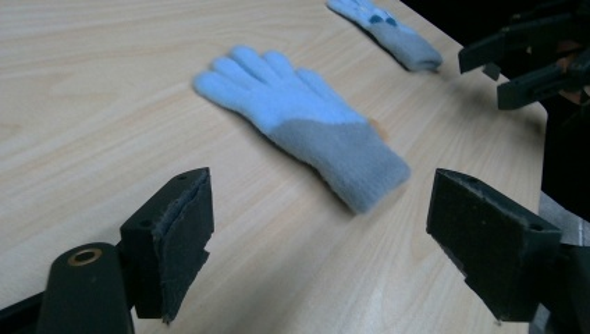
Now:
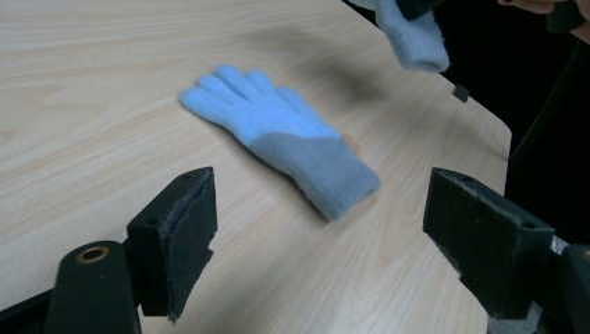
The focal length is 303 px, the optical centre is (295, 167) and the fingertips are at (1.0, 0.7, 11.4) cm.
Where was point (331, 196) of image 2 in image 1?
[359, 189]
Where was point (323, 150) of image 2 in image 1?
[348, 138]
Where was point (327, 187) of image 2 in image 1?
[354, 178]
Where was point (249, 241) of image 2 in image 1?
[271, 238]
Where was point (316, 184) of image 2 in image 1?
[342, 175]
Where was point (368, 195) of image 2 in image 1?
[397, 186]
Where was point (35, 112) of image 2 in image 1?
[41, 102]
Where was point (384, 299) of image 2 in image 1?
[417, 299]
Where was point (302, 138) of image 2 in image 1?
[325, 124]
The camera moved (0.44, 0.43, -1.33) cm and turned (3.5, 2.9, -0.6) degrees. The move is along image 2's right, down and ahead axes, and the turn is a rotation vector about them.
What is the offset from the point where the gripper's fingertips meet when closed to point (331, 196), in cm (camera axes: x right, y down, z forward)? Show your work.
Match in image 1: (359, 189)
Lens distortion: small
With the camera's turn undone = (359, 189) rotated by (-3.5, -2.9, 0.6) degrees = (343, 208)
Shift in x = 343 - 331 = 12 px
Pixels from centre = 343 - 295 = 48 px
Depth = (focal length * move right - pixels from centre * move ahead) / shift = (303 * 0.44 - 48 * (-1.33)) / 12 = (133.32 - (-63.84)) / 12 = 197.16 / 12 = 16.4 cm
Right of the camera = (x - centre x) * depth / focal length = (331 - 295) * 16.4 / 303 = 1.9 cm
Down from the camera = (y - centre y) * depth / focal length = (196 - 167) * 16.4 / 303 = 1.6 cm
Offset = (right, down, depth) - fingertips = (1.9, 1.6, 16.4) - (1.0, 0.7, 11.4) = (0.9, 0.9, 5.0) cm
Between the fingers? no
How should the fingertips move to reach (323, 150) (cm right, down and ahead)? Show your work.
Match in image 1: (348, 138)
Lens distortion: small
With the camera's turn undone = (348, 138) rotated by (-3.5, -2.9, 0.6) degrees = (332, 157)
Shift in x = 332 - 323 = 9 px, too small to triangulate
Estimated depth ~ 18.8 cm
Right of the camera = (x - centre x) * depth / focal length = (323 - 295) * 18.8 / 303 = 1.7 cm
Down from the camera = (y - centre y) * depth / focal length = (150 - 167) * 18.8 / 303 = -1.1 cm
Offset = (right, down, depth) - fingertips = (1.7, -1.1, 18.8) - (1.0, 0.7, 11.4) = (0.7, -1.8, 7.4) cm
Between the fingers? no
